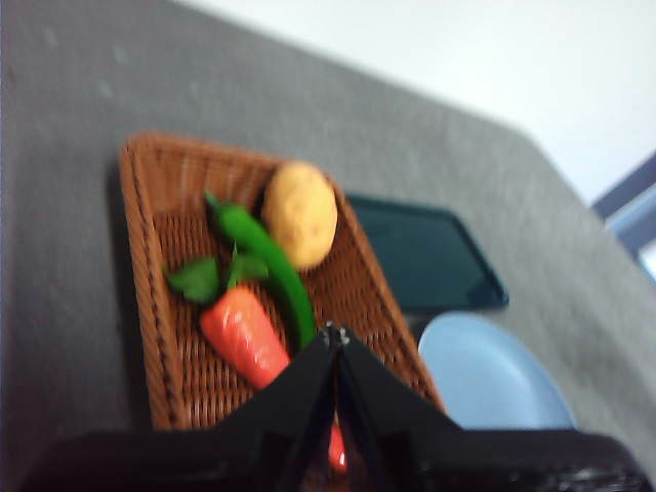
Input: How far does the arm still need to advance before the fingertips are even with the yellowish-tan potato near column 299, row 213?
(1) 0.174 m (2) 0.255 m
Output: (2) 0.255 m
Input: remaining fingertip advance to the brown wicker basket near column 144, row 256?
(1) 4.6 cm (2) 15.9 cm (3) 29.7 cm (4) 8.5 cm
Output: (2) 15.9 cm
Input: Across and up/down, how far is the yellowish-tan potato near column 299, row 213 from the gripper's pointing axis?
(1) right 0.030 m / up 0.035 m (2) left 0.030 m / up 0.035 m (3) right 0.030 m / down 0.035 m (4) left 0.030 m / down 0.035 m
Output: (4) left 0.030 m / down 0.035 m
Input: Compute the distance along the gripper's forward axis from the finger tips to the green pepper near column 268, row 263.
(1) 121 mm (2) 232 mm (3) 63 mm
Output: (2) 232 mm
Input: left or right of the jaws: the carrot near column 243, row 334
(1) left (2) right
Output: (1) left
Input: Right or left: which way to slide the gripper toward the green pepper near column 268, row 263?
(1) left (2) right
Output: (1) left
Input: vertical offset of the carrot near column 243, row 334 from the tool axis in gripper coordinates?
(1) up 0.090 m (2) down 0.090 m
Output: (2) down 0.090 m
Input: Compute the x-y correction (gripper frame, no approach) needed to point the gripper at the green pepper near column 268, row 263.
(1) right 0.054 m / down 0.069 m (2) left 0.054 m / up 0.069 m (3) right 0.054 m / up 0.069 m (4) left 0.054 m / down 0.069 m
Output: (4) left 0.054 m / down 0.069 m
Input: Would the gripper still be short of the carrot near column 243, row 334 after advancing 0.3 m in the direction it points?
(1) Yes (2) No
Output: (2) No
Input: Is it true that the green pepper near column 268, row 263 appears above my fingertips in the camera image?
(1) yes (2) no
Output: (1) yes
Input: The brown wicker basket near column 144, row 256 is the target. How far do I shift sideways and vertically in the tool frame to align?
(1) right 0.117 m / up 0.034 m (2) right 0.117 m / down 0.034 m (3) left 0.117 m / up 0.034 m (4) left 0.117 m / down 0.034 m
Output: (4) left 0.117 m / down 0.034 m
